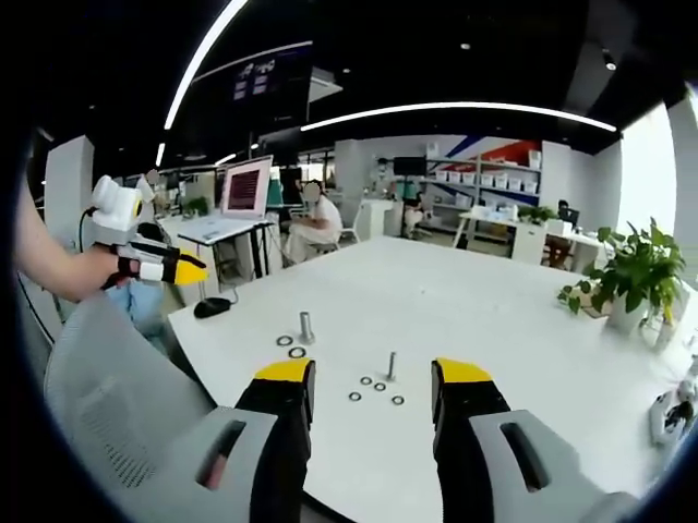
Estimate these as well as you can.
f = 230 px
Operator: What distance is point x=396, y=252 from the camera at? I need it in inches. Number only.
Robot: 41.5
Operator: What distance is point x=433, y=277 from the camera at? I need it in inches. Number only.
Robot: 30.1
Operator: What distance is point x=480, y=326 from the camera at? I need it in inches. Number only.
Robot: 18.9
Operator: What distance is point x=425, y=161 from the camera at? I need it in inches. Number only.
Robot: 144.6
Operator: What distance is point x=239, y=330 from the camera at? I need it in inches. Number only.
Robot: 17.3
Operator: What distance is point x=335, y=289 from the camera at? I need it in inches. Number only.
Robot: 26.2
